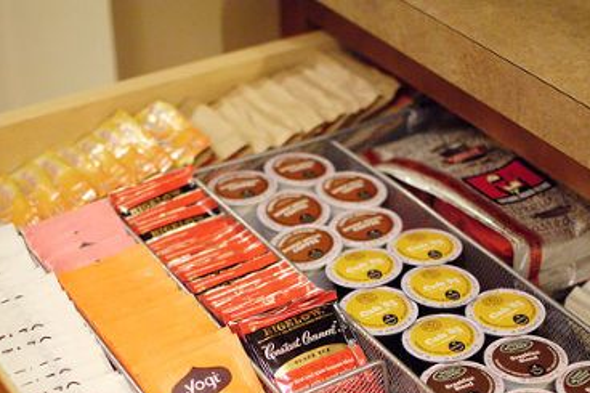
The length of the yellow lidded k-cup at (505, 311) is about 5cm.
